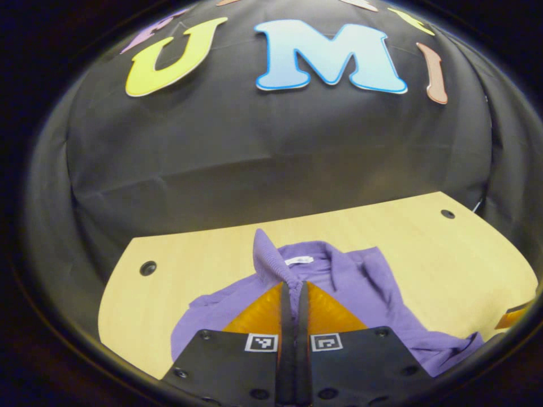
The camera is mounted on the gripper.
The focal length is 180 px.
what is distance of the point at column 445, row 216 to the camera
(in centimeters) Use a full sentence.
The depth of the point at column 445, row 216 is 39.1 centimetres.
Does the point at column 374, row 242 or the point at column 189, row 221 sit farther from the camera? Use a full sentence.
Of the two, the point at column 374, row 242 and the point at column 189, row 221, the farther is the point at column 189, row 221.
Give me the depth of the point at column 443, row 163. (in centimeters) Use a full sentence.
The point at column 443, row 163 has a depth from the camera of 47.8 centimetres.
Is the point at column 255, row 209 farther from the camera than the point at column 275, row 147? Return a boolean.
true
Measure how far the point at column 255, row 209 and the point at column 443, row 163 are from each other. (in centimeters) Use a full sentence.
Between the point at column 255, row 209 and the point at column 443, row 163, the distance is 78.3 centimetres.
What's the distance between the point at column 445, row 216 and the point at column 275, row 147 (centimeters)? Use a full sentence.
The Euclidean distance from the point at column 445, row 216 to the point at column 275, row 147 measures 60.8 centimetres.
